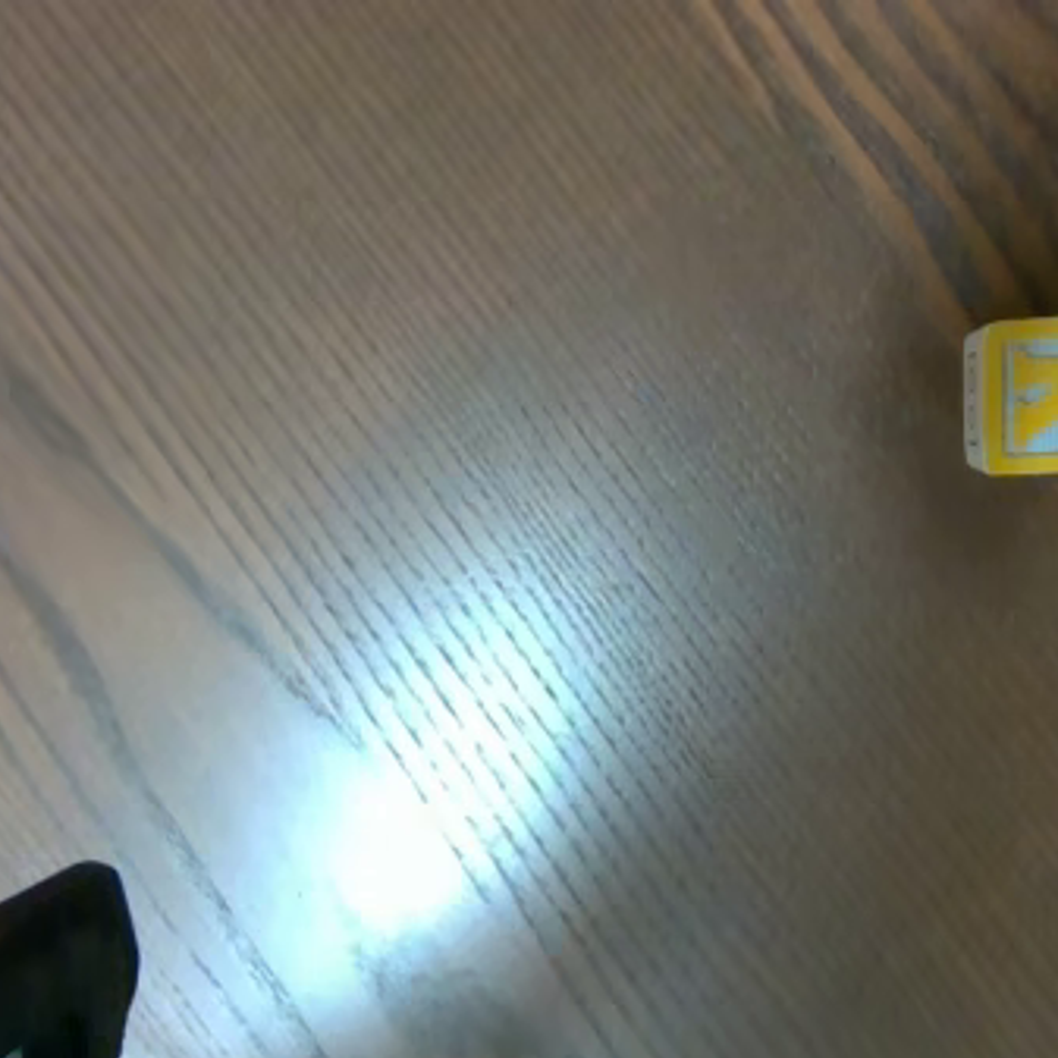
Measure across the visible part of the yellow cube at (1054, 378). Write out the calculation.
Real span ~ 3.0 cm
Edge pixels: (1054, 318), (1054, 472)
Span in the image = 472 - 318 = 154 px
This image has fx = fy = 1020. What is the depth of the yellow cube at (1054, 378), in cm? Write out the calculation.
Distance from the camera = focal length * real span / span in the image = 1020 * 3.0 / 154 = 19.9 cm
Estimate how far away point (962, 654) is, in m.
0.239
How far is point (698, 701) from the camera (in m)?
0.254
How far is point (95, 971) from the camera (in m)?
0.090
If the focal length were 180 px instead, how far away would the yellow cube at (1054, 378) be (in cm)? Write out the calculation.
Distance from the camera = focal length * real span / span in the image = 180 * 3.0 / 154 = 3.5 cm
